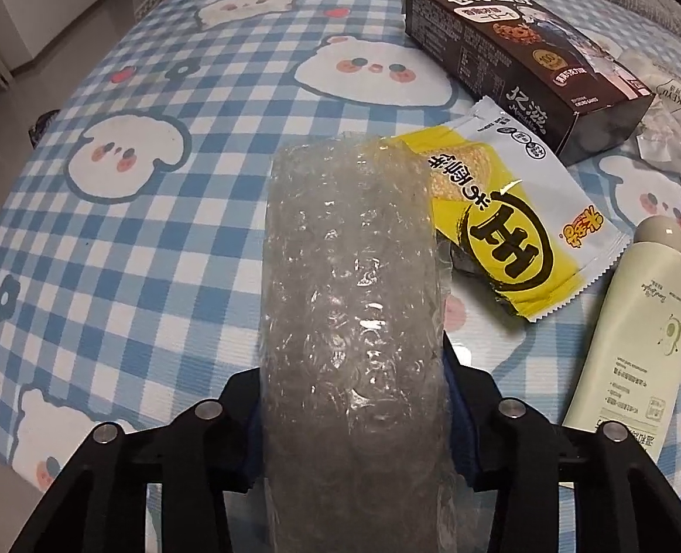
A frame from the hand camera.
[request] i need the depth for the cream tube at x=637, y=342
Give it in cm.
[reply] Around 10.4 cm.
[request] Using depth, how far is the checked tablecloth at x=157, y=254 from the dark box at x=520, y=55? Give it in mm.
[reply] Around 200 mm.
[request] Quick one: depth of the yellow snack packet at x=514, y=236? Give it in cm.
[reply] Around 12.7 cm.
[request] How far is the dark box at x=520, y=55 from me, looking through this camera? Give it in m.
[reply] Around 0.137 m.
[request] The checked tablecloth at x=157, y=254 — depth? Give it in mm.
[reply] Around 152 mm.
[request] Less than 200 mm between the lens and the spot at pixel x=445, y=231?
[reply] Yep.
